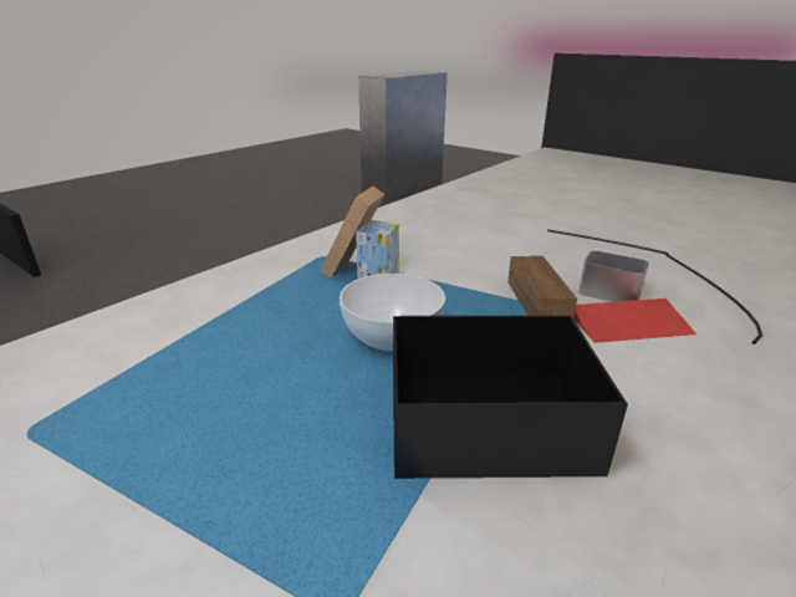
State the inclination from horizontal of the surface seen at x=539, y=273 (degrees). 0°
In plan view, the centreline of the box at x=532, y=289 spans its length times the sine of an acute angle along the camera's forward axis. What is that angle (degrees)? 86°
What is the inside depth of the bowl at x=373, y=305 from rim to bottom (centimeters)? 5.9 cm
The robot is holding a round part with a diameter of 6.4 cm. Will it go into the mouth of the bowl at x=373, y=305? Yep
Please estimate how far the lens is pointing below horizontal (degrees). 28°
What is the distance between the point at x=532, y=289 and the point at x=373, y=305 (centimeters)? 22.2 cm
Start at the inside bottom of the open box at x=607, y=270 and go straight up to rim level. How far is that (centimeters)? 5.2 cm
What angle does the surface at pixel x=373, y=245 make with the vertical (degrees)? 0°
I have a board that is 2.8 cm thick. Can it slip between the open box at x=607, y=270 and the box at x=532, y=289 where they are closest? Yep
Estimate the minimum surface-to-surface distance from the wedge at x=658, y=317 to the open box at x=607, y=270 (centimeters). 1.0 cm
